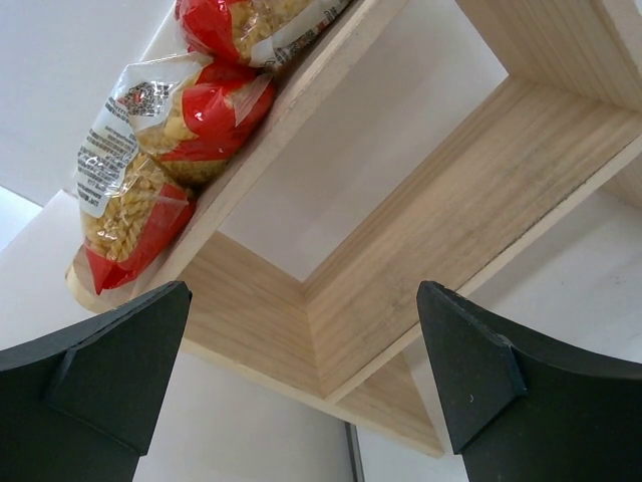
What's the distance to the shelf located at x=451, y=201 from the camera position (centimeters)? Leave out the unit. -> 41.0
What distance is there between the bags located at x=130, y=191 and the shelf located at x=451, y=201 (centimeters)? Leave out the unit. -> 30.3
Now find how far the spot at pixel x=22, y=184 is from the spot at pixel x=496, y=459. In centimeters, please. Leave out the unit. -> 68.0
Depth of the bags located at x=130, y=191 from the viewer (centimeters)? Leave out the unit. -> 25.5
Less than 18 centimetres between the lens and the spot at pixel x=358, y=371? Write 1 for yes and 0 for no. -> 0
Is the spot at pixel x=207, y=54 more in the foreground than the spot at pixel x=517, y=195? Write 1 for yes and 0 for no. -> 1
